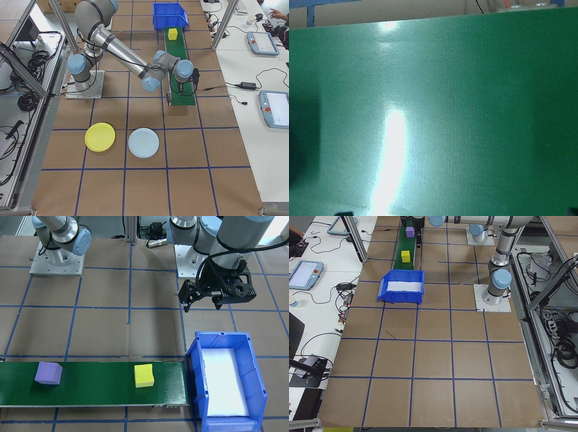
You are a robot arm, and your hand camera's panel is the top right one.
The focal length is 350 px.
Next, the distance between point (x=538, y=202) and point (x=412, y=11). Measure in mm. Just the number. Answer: 186
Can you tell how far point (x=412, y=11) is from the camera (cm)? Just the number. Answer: 29.6
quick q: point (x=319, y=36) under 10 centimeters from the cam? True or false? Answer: false
